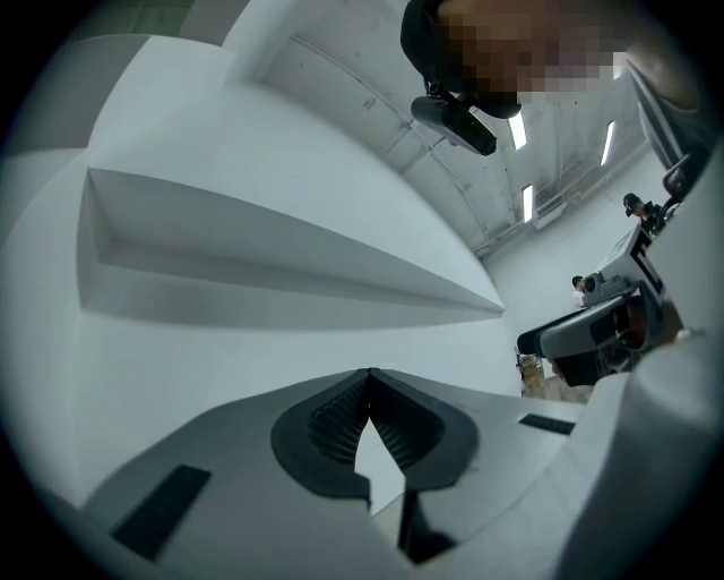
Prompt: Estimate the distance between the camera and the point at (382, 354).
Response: approximately 17.8 inches

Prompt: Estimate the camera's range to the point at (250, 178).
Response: approximately 9.1 inches

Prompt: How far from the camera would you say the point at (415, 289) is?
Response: approximately 27.5 inches

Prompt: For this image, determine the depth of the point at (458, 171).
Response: approximately 75.6 inches

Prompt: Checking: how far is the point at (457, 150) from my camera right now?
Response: approximately 64.4 inches

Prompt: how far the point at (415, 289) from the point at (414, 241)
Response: approximately 7.8 inches

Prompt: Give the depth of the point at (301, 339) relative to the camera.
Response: approximately 12.8 inches

